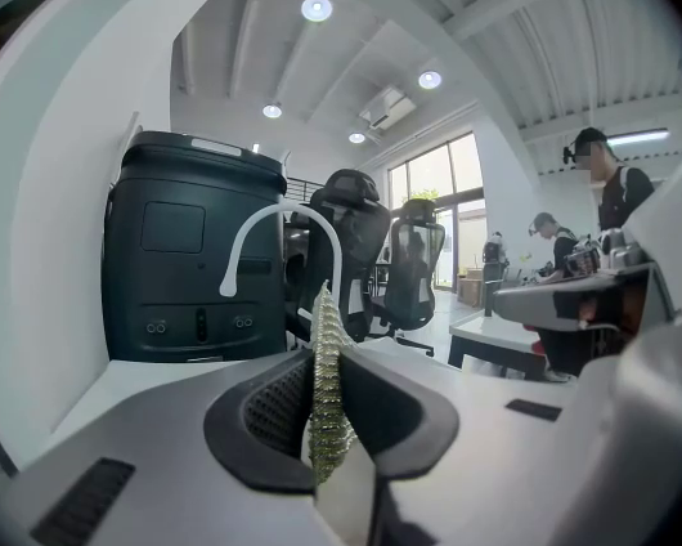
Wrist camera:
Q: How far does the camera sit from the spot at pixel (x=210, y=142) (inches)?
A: 13 in
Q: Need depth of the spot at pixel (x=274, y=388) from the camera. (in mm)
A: 71 mm
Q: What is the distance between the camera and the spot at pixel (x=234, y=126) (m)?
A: 3.69 m
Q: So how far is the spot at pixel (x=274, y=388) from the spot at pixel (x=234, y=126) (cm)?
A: 583 cm
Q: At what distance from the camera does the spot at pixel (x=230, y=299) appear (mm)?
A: 472 mm
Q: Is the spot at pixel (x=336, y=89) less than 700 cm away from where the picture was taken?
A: Yes
